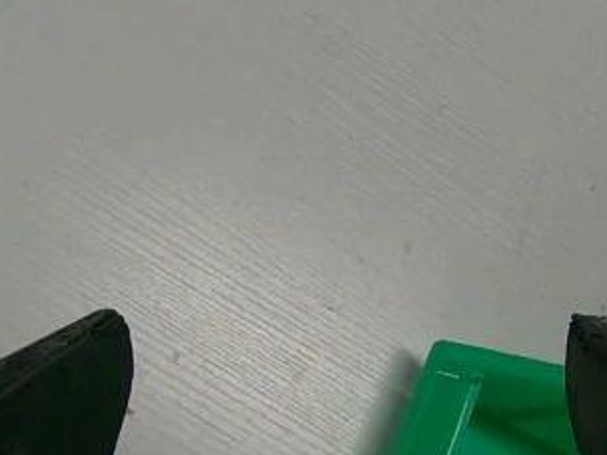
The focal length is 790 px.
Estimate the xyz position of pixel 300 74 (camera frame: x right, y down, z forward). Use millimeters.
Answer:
(-1, -76, 397)

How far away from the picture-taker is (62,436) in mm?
121

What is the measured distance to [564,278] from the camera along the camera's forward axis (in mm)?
408

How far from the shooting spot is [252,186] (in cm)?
37.5

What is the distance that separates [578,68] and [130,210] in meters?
0.265

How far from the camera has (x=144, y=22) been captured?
0.382 m

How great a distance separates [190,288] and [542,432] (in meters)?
0.181

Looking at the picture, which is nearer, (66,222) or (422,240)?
(66,222)

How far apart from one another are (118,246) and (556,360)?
0.733 ft

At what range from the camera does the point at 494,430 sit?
0.375 meters

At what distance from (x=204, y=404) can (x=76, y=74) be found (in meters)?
0.160

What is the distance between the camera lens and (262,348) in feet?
1.172

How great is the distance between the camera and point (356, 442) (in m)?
0.357

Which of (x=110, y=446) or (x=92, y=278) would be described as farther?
(x=92, y=278)

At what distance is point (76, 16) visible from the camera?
1.229 feet

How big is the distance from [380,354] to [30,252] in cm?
16.2

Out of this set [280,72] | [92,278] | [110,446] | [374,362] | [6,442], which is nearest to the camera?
[6,442]

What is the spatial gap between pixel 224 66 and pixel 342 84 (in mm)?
60

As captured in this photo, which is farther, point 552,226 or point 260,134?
point 552,226

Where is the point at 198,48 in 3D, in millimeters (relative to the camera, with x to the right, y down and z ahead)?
(-50, -86, 386)

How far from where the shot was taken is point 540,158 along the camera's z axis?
1.386 ft

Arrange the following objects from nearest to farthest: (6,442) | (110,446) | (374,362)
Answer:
(6,442), (110,446), (374,362)

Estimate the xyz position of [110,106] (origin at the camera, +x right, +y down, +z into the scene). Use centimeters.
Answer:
(-8.7, -5.5, 36.8)
